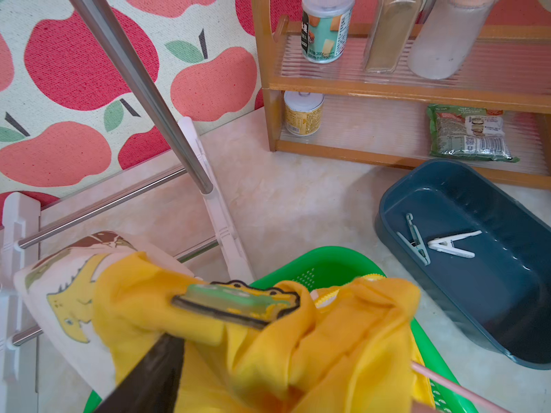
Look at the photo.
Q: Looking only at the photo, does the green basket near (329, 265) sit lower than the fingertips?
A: No
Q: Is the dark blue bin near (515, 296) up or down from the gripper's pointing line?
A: Down
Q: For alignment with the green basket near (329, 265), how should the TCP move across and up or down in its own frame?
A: Right by 9.0cm, down by 11.4cm
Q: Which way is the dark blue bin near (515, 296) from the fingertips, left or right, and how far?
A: Right by 36.0cm
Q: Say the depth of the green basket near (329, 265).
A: 29.7cm
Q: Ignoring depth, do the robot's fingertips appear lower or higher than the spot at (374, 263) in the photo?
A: Lower
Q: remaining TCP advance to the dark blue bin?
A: 17.1cm
